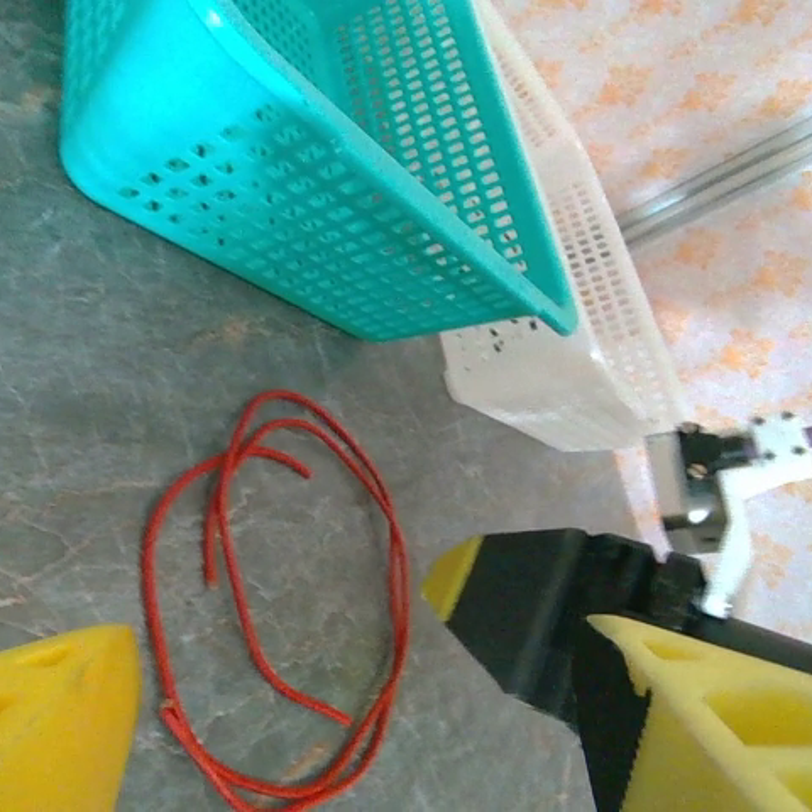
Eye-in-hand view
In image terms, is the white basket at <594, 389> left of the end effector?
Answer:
no
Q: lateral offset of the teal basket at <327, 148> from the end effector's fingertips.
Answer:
left by 0.9 cm
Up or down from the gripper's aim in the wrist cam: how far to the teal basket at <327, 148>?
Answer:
up by 5.5 cm
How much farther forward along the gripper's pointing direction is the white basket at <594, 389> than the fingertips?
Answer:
about 27.2 cm
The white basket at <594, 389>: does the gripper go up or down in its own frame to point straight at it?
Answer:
down
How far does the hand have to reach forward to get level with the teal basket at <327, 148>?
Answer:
about 14.4 cm
